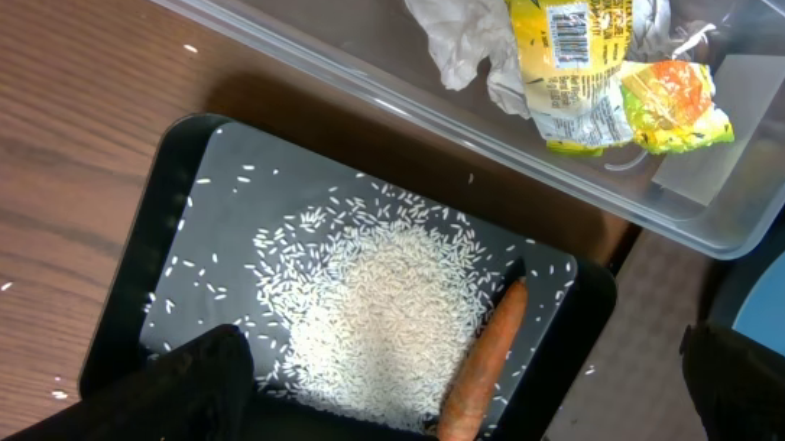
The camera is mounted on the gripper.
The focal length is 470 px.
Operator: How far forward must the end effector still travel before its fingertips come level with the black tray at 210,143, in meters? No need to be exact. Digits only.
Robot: 0.18
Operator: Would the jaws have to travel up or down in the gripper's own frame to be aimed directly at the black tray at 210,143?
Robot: down
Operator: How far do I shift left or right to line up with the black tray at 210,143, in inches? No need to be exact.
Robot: 6 left
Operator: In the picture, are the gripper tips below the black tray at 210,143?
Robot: yes
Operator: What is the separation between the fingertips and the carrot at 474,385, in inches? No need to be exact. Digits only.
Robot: 9
